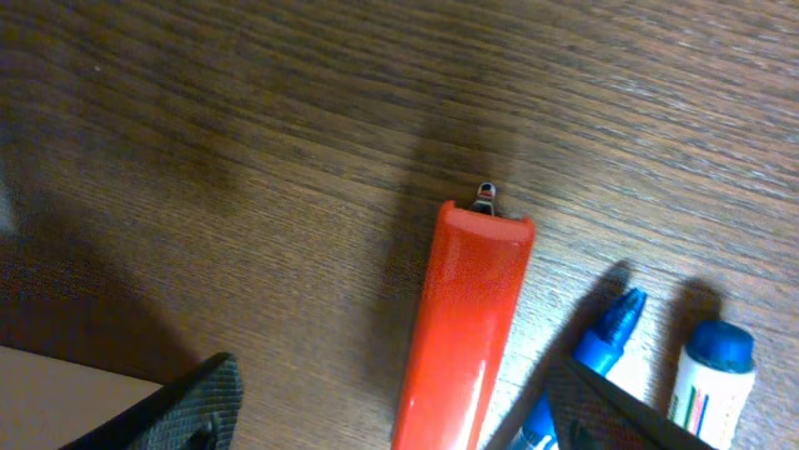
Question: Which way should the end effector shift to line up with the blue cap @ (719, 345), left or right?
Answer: Confirmed: right.

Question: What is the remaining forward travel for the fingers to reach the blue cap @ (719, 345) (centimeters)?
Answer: Close to 1.2 cm.

